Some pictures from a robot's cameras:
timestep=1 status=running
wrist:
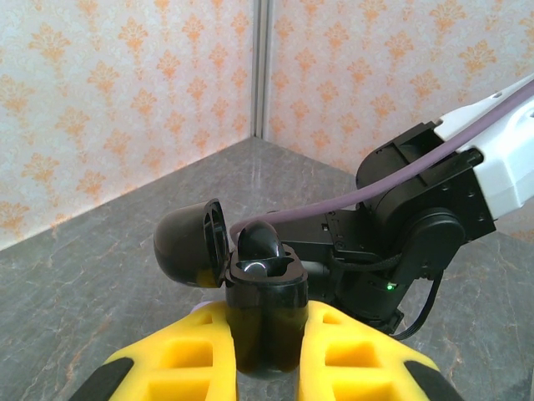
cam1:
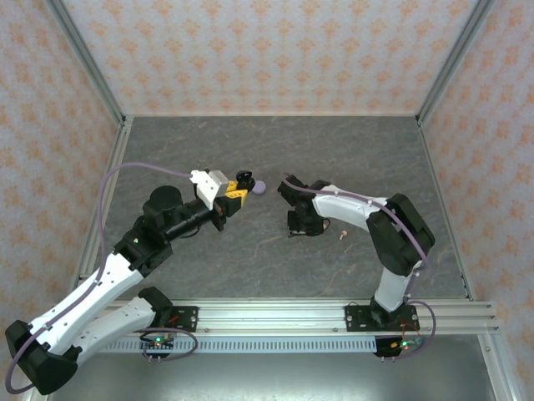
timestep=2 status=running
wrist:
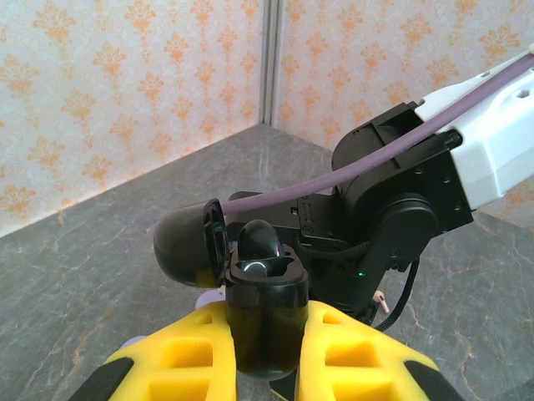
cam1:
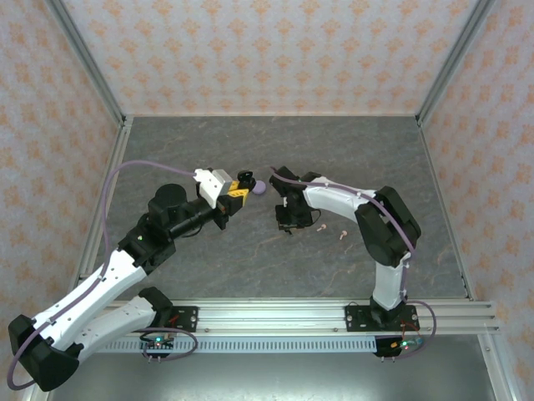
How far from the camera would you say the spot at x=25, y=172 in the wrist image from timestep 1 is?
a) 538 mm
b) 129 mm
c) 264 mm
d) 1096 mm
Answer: a)
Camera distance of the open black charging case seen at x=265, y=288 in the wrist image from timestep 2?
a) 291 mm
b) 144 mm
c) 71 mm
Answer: c)
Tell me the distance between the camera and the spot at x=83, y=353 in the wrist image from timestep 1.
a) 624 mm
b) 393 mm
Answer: b)
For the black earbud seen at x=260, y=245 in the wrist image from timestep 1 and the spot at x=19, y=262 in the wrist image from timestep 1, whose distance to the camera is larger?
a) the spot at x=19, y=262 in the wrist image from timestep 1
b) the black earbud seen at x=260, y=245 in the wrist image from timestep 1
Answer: a)
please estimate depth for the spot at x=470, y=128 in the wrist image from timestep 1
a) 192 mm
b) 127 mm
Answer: a)
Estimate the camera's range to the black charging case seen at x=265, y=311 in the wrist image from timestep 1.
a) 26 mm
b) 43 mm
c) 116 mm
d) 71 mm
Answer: d)
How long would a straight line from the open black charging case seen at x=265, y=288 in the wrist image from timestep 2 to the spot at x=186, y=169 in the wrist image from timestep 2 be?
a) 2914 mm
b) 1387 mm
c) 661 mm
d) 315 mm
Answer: c)
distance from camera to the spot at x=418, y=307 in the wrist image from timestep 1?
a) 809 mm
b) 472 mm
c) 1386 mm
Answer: b)
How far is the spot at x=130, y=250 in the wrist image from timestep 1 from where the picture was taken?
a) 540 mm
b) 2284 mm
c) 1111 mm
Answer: a)
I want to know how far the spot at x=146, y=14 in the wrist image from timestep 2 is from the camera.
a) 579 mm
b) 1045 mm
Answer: a)
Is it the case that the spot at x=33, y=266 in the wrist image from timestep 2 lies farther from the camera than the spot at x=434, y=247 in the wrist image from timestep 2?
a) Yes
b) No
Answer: b)
